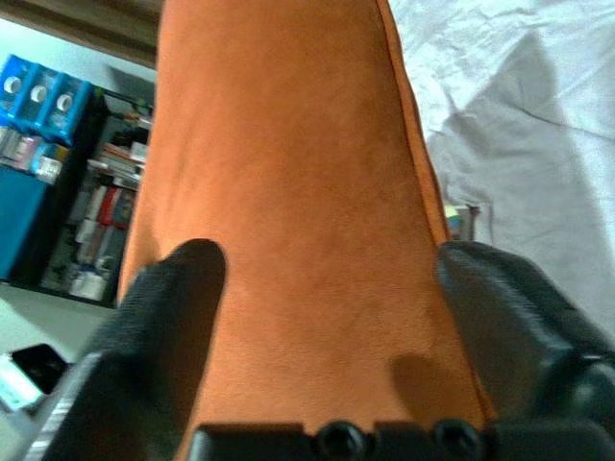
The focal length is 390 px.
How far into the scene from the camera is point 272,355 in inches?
7.03

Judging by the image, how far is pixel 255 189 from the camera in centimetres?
21.7

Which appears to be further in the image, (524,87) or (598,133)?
(524,87)

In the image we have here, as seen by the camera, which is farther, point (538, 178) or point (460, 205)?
point (460, 205)

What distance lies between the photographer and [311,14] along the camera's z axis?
253mm

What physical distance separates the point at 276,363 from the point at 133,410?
0.116m

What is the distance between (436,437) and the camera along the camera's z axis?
58mm

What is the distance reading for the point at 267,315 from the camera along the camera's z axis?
0.606 feet

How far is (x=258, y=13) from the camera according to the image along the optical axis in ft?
0.896

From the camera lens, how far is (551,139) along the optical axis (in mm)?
385

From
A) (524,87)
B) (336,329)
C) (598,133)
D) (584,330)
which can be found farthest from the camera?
(524,87)

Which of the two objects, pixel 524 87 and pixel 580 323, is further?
pixel 524 87

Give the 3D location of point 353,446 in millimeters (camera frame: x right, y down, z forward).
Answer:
(7, 34, 60)

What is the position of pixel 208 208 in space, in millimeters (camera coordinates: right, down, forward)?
(-62, -13, 238)

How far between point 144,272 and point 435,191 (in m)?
0.149

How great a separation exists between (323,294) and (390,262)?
34 mm

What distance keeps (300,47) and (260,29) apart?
1.64 inches

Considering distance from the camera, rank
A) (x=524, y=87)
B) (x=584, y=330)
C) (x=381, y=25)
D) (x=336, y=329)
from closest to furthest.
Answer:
(x=584, y=330) < (x=336, y=329) < (x=381, y=25) < (x=524, y=87)

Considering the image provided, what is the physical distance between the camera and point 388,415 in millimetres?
150

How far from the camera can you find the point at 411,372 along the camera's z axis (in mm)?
155

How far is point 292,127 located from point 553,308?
0.585 ft

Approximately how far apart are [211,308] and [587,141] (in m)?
0.381

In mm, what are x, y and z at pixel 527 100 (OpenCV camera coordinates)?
(246, -146, 434)
